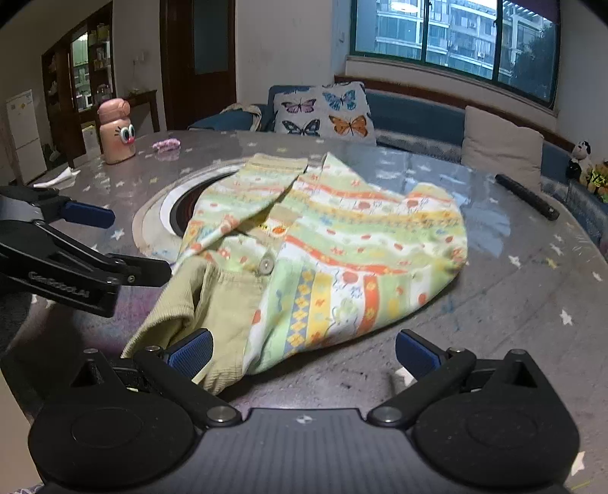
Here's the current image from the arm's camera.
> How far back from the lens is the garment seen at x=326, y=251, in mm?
234
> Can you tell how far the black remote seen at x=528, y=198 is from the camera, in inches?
16.2
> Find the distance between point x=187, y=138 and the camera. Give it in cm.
64.6
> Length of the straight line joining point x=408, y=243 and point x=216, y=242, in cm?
18.1
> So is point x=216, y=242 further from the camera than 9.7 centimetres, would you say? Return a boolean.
True
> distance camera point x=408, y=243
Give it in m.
0.264
